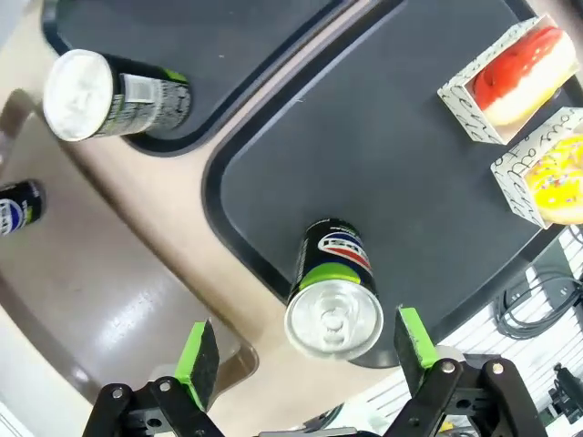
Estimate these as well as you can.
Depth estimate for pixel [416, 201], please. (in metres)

0.259 m

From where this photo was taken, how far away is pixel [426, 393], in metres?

0.079 m

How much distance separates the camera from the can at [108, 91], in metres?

0.141 m

